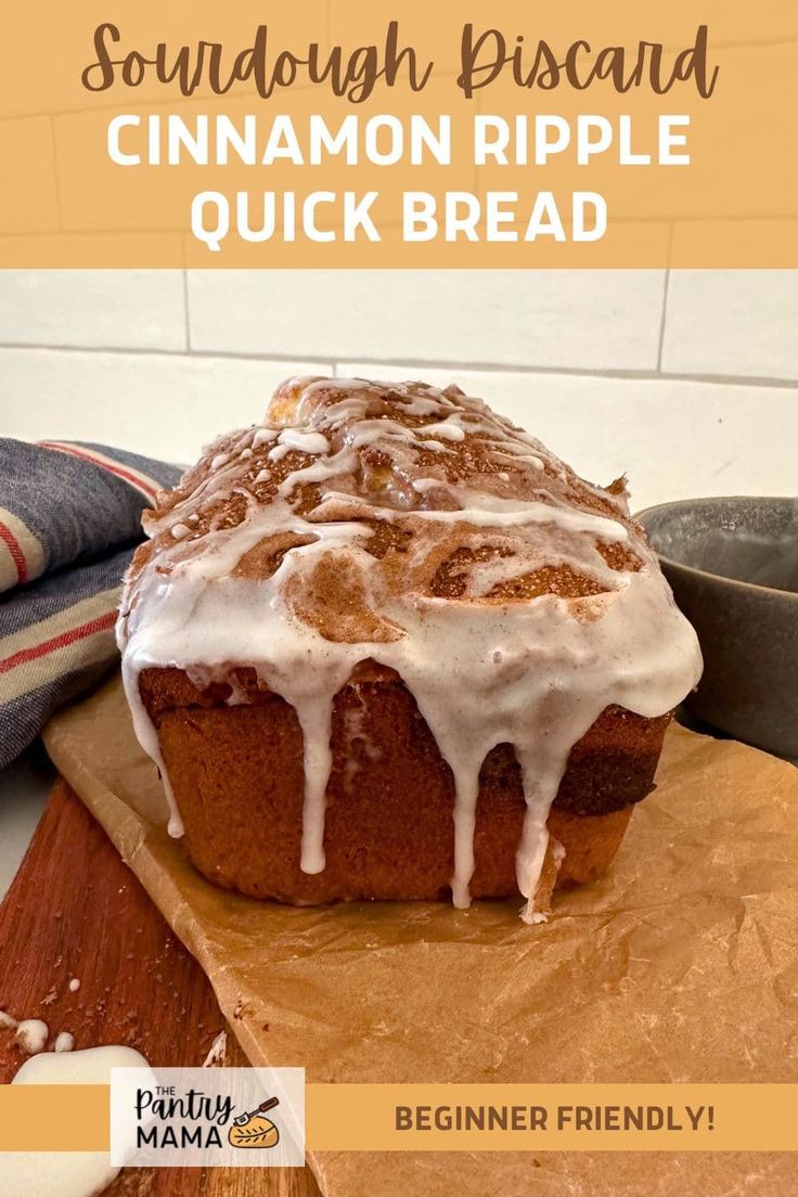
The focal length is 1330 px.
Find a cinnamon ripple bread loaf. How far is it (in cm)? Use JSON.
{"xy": [396, 652], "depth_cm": 25.7}
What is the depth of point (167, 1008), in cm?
26.0
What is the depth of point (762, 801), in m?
0.305
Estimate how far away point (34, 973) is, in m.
0.268
